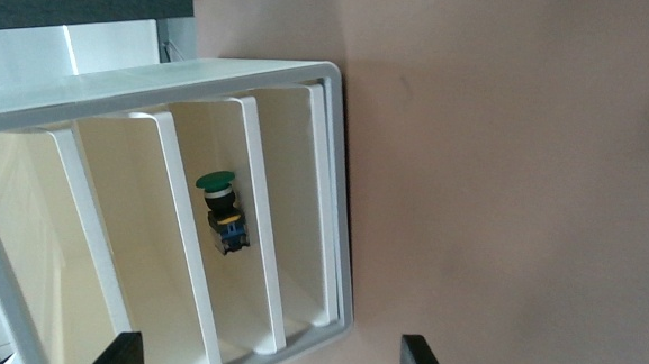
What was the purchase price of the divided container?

The photo cannot show that.

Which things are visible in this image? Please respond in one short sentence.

A green-capped push button, a pale container with dividers, dark gripper tips and a plain pinkish-brown surface are visible.

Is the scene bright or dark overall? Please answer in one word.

Bright

how much to move the arm left or right and up or down so it lines up with the green-capped button seen at (219,211)

It needs 0.067 meters to the left and 0.022 meters up.

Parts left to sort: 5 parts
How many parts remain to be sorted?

5 parts remain.

